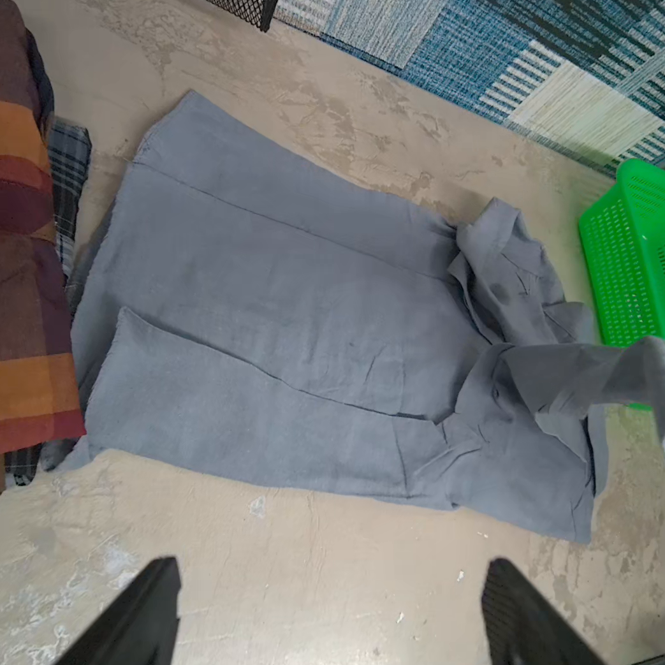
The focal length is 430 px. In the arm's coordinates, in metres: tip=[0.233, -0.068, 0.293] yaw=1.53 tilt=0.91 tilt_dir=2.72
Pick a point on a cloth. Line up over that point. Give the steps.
Cloth: pixel (288, 352)
Where the gripper would land: (166, 531)
Gap right in the picture ≈ 0.091 m
Gap up in the picture ≈ 0.147 m
Picture right, in the arm's axes = (cos(yaw), sin(yaw)) = (cos(1.53), sin(1.53)) = (0.041, 0.999)
Picture up, in the arm's axes = (-sin(yaw), cos(yaw)) = (-0.999, 0.041)
Move = gap right × picture right + gap up × picture up = 0.091 × (0.041, 0.999) + 0.147 × (-0.999, 0.041) = (-0.143, 0.097) m
Goal = tip + move = (0.233, -0.068) + (-0.143, 0.097) = (0.090, 0.029) m
Length of the move = √((-0.143)² + 0.097²) = 0.173 m
Lined up already (within 0.02 m)? 0.173 ≥ 0.02, so no
